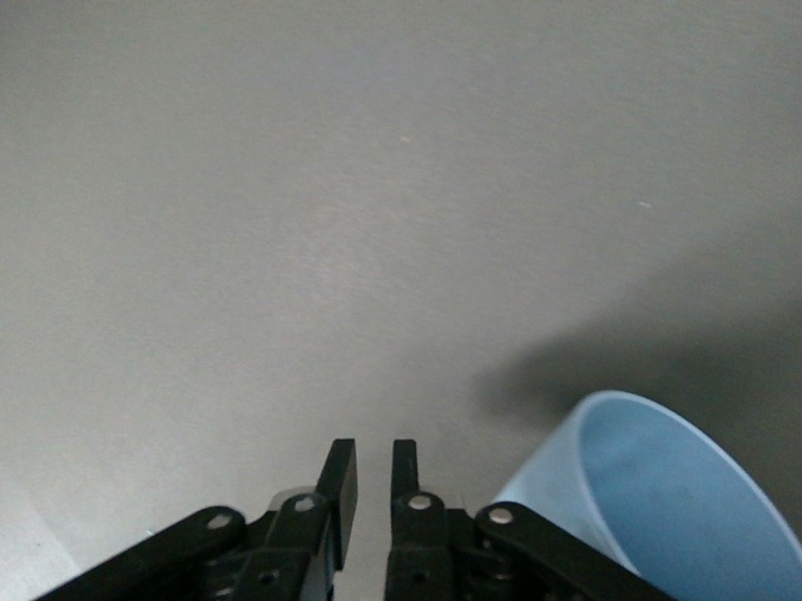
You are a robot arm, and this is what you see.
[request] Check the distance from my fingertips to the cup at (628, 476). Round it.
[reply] around 9 cm
